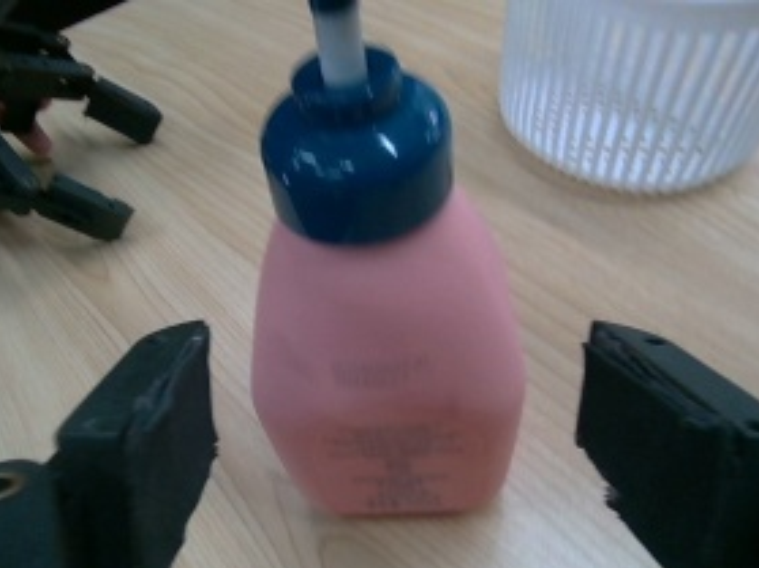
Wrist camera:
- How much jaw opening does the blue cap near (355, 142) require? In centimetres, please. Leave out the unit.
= 3.6
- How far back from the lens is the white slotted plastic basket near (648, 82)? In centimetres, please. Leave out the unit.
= 21.9
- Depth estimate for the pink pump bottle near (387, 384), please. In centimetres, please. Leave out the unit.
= 13.4
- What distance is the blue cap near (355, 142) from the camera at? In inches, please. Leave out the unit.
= 4.2
